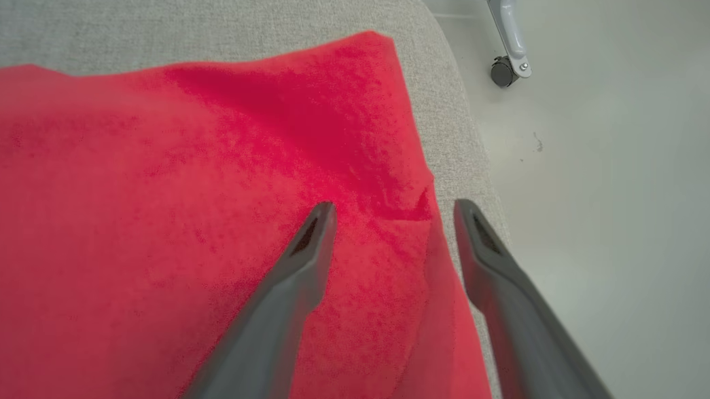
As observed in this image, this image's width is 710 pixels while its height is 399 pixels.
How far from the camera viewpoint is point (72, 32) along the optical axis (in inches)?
6.79

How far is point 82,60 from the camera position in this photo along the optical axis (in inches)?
6.66

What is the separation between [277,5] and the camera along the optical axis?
0.214 meters

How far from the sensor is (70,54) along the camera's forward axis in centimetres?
16.8

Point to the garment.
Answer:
[185, 213]

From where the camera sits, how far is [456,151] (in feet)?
0.680

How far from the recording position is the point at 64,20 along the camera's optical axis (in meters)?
0.174

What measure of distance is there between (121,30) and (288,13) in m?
0.094

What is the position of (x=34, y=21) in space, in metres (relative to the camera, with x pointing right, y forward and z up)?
(-0.165, 0.170, 0.091)

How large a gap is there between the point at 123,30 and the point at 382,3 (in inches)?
6.71

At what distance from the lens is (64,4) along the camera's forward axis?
17.7 centimetres

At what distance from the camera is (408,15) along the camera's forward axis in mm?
250

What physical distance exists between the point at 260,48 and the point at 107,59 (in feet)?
0.252

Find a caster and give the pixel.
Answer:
(504,70)

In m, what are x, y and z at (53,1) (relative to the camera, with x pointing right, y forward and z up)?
(-0.162, 0.176, 0.106)
